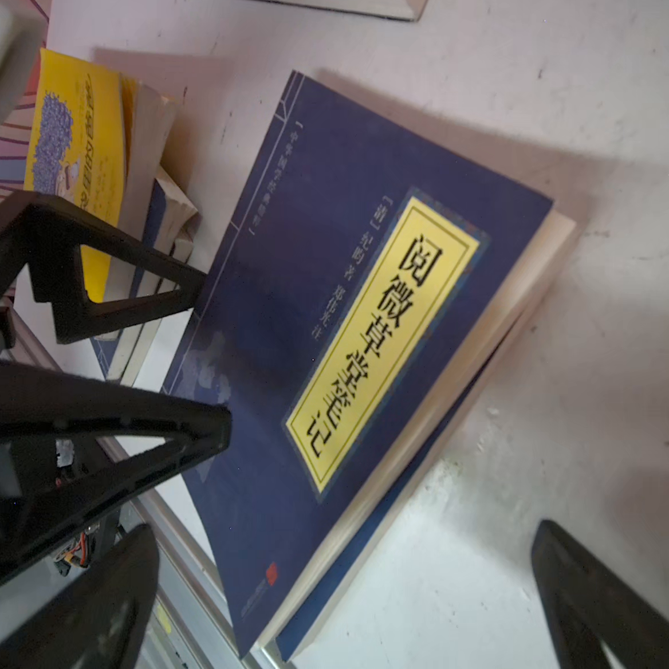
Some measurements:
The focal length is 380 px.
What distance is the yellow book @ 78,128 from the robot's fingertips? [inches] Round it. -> 12 in.
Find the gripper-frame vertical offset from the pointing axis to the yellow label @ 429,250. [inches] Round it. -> 2 in up.
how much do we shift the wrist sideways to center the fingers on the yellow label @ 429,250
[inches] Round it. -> 1 in to the right.
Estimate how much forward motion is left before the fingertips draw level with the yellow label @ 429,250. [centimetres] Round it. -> 5 cm.
